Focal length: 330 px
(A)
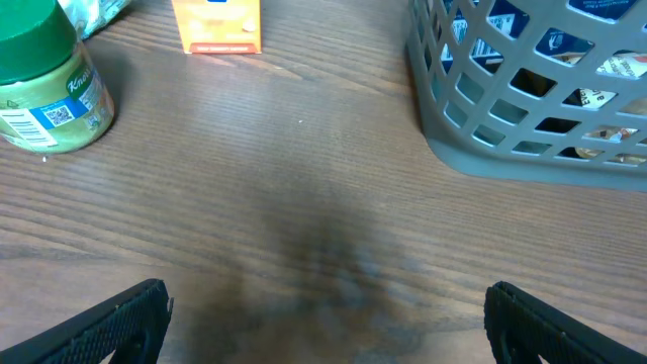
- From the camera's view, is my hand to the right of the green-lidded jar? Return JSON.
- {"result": true}
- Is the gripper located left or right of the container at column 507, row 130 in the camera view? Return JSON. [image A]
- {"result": "left"}
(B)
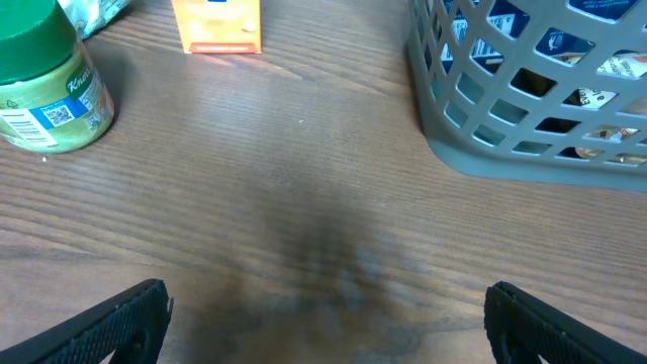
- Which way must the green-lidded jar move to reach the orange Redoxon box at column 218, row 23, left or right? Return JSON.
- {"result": "right"}
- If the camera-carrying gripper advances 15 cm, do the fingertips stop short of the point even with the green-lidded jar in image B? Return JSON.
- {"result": false}
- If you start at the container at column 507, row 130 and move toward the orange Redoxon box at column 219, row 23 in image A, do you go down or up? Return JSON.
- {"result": "up"}
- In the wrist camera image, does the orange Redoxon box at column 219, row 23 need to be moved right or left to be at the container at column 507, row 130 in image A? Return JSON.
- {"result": "right"}
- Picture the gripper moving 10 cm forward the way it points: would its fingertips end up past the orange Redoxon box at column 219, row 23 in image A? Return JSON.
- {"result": false}
